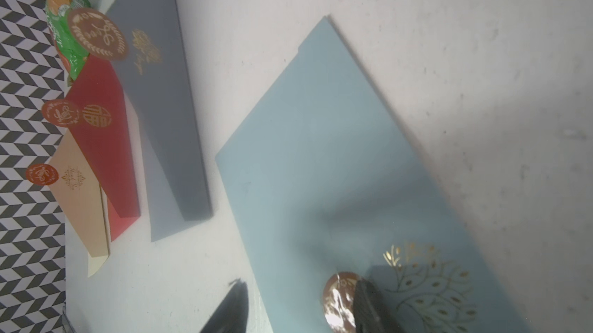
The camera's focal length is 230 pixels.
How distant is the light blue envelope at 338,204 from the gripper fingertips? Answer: 39 mm.
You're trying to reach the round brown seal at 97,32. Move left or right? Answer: Left.
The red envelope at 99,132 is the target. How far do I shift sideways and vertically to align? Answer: Left 201 mm, up 0 mm.
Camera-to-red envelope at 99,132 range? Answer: 247 mm.
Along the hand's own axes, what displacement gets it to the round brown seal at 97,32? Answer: Left 117 mm, up 88 mm, forward 95 mm.
